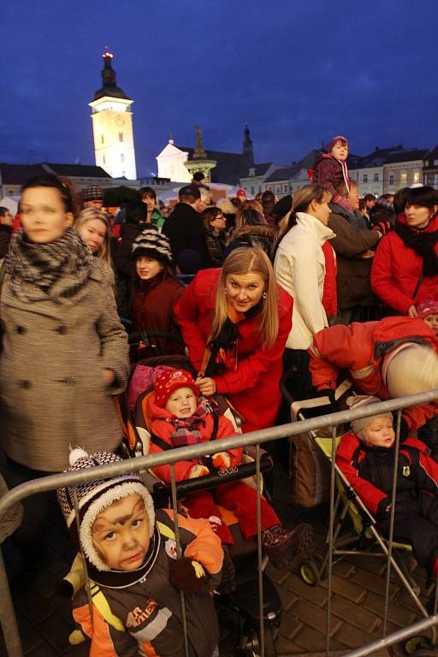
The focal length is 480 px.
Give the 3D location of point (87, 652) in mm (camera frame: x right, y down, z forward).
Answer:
(-733, 1809, 2701)

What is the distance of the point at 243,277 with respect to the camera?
3.06 meters

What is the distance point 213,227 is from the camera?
21.2 feet

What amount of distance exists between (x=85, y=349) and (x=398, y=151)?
255ft

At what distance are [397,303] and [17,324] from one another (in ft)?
12.0

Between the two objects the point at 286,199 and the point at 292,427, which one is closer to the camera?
the point at 292,427

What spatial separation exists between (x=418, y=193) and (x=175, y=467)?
3.50 metres

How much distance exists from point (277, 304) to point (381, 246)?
2.16m

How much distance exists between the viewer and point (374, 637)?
8.93 ft

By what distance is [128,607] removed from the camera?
1970mm

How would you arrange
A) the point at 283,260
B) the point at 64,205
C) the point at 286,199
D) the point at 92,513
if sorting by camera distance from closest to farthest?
the point at 92,513 → the point at 64,205 → the point at 283,260 → the point at 286,199

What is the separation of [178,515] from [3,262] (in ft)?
5.14

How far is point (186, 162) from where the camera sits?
27.1 meters

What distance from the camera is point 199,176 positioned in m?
9.02

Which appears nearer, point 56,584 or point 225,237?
point 56,584

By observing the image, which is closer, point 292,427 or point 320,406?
point 292,427

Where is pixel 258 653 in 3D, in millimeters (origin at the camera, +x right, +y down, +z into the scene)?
(204, 1668, 2484)

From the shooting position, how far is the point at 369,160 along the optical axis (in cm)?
7288

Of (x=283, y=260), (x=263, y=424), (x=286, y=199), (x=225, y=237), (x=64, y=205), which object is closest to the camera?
(x=64, y=205)

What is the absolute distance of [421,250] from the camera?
4.62 meters

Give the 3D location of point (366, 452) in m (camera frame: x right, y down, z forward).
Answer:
(0.89, 0.75, 2.91)

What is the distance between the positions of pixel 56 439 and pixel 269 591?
1.38m

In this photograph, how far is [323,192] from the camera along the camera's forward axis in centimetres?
418
